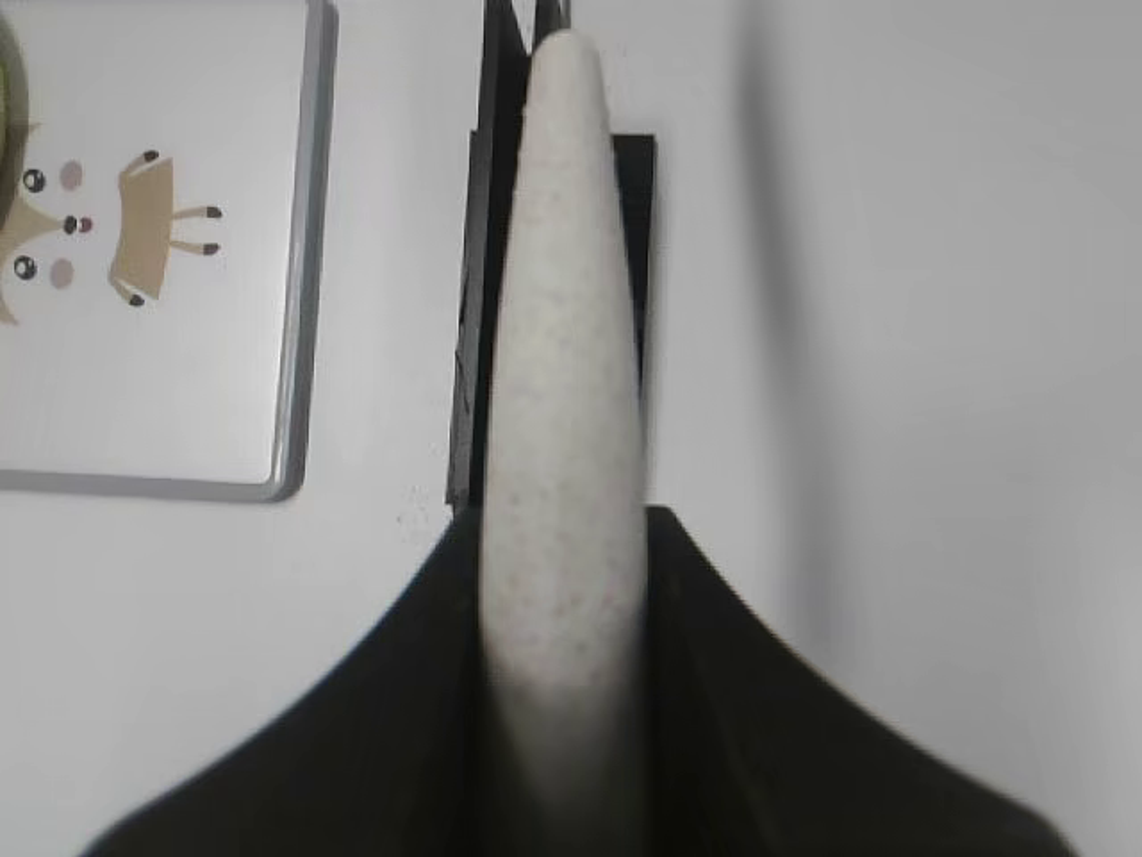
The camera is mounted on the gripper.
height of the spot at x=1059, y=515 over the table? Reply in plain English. Its height is 0.0 centimetres.
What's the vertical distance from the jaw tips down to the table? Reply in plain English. The drop is 23.6 centimetres.
